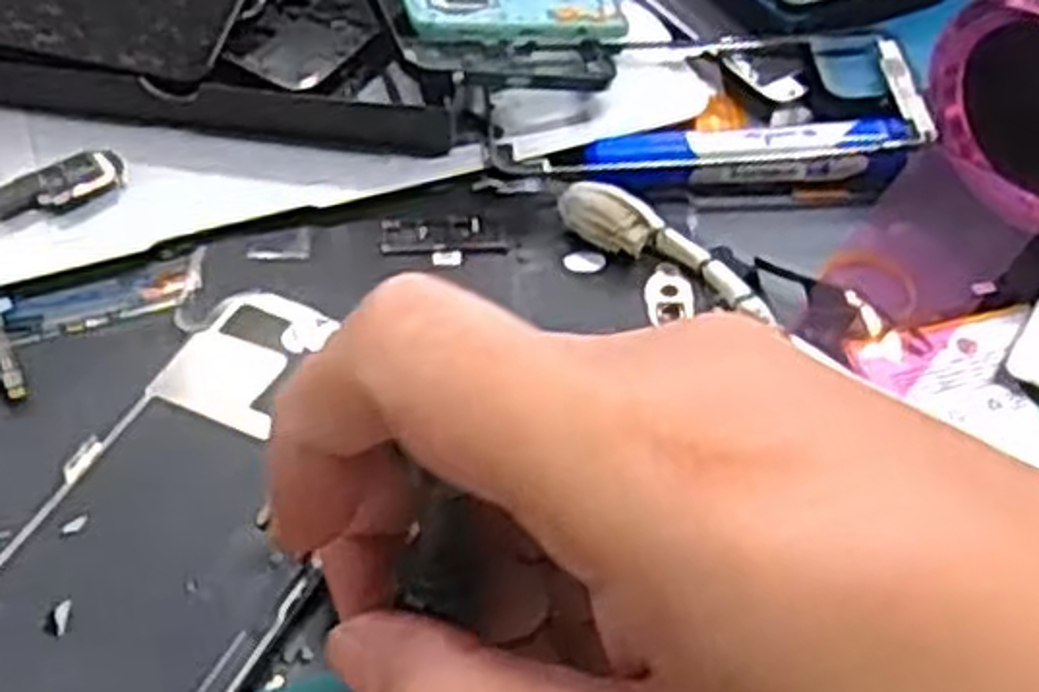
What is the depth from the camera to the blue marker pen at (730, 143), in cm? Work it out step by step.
Edges: (582, 157), (912, 134)
Physical size parallel to the image plane ≈ 10.5 cm
Apparent size = √((912 - 582)² + (157 - 134)²) = 331 px
Focal length ≈ 1290 px
Distance from the camera = focal length · physical size / apparent size = 1290 · 10.5 / 331 = 40.9 cm
